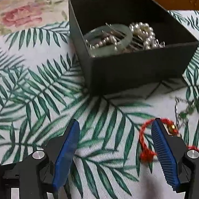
camera to point (197, 155) distance pls
(in millimeters) Just the number.
Answer:
71
Tell me how far into the scene point (75, 88) sits, measured from the camera. (in millimeters) Just the number.
Answer:
185
Quick one: depth of point (185, 181) (millimeters)? Just the number.
Answer:
62
Looking from the camera, how much further away is point (125, 180) than point (57, 145) (millimeters)? Just the number.
Answer:
40
Give the depth of point (90, 88) relative to the camera. (in millimeters) Just the number.
Answer:
166
